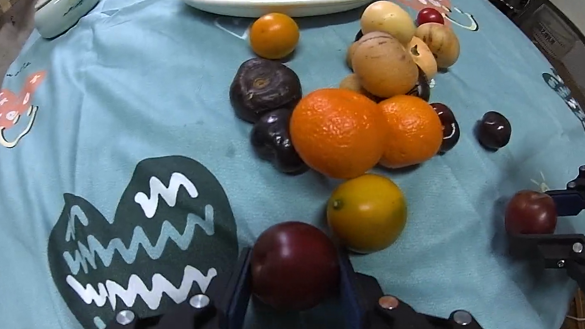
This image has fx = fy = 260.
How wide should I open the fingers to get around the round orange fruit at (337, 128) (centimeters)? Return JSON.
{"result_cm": 4.3}
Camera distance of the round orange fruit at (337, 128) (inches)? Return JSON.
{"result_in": 3.9}
